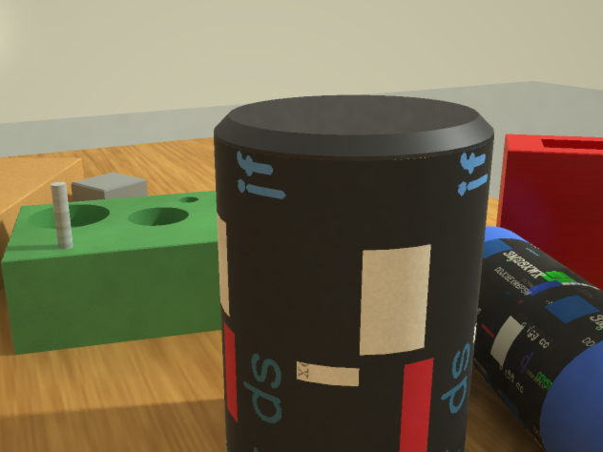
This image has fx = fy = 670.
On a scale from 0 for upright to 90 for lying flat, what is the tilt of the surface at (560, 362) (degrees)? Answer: 39
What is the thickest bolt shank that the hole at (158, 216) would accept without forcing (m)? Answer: 0.029
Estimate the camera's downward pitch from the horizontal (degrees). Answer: 19
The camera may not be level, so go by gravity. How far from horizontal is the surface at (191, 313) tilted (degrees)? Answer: 90
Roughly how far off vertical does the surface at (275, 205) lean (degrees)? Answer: 0
